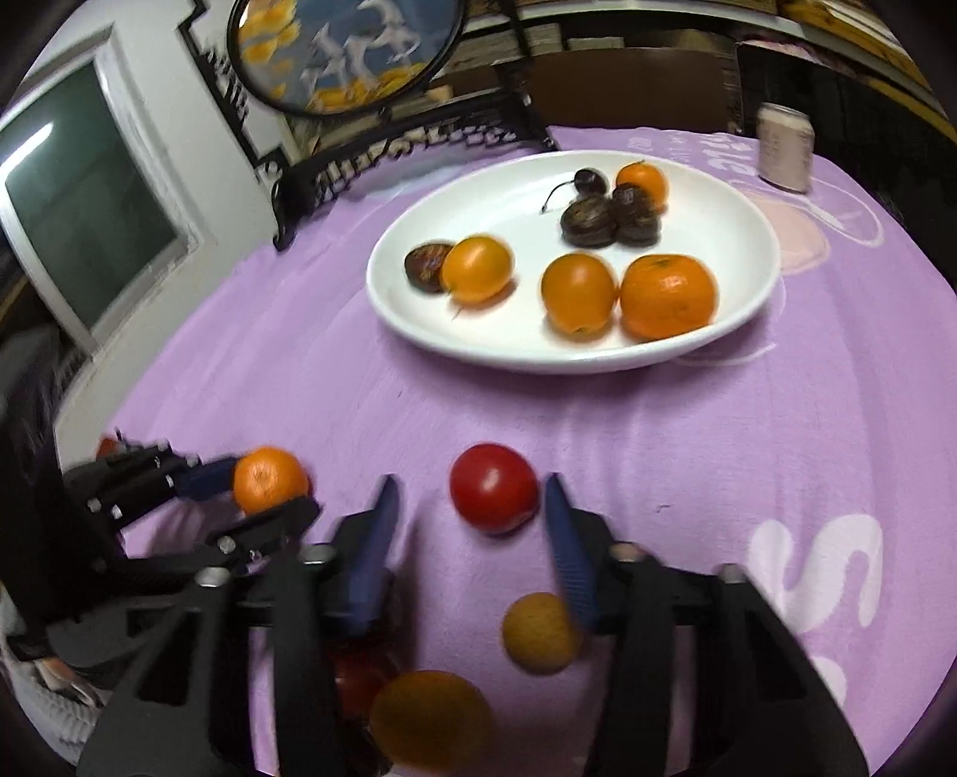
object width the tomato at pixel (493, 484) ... 2.8 cm.
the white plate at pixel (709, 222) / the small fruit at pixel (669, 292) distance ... 13.3 cm.
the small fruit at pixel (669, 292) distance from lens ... 12.8 cm.
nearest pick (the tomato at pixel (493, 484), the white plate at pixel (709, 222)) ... The tomato.
